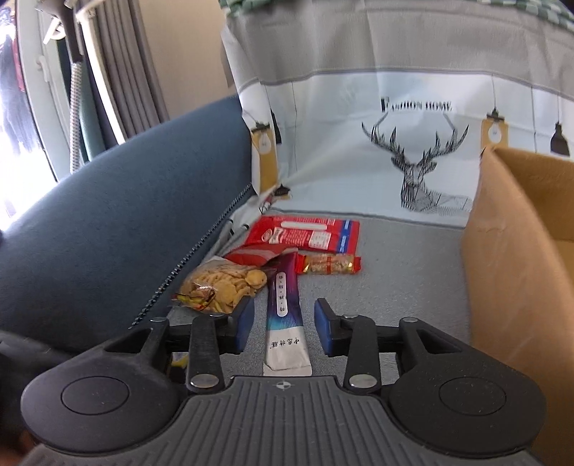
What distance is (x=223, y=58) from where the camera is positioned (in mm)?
466

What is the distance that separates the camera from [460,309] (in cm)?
20.9

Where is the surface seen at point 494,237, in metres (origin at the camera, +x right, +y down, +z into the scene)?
(0.169, -0.002, 0.167)

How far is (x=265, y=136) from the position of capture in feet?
1.329

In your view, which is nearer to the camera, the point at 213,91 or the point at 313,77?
the point at 313,77

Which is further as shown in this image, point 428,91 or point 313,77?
point 313,77

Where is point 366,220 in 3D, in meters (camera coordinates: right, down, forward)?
(0.110, -0.025, 0.343)

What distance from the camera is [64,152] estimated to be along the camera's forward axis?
66.4 cm

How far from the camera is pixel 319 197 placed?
416mm

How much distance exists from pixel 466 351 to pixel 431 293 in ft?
0.643

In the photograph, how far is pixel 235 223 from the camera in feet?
1.262

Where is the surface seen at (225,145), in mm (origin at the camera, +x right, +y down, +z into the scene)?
(-83, -135, 360)

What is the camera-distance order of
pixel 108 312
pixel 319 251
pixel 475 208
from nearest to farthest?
pixel 108 312
pixel 475 208
pixel 319 251

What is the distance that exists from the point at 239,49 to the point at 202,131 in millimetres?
202

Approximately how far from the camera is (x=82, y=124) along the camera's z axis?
20.17 inches

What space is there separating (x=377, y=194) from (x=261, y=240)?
19.5 cm

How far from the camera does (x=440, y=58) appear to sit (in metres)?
0.323

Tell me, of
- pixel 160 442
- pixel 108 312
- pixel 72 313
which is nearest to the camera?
pixel 160 442

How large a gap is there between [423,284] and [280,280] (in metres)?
0.147

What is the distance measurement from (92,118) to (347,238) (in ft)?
2.339

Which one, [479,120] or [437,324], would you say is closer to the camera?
[437,324]

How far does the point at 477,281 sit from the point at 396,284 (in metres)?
0.084

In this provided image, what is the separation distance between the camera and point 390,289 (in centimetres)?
24.8
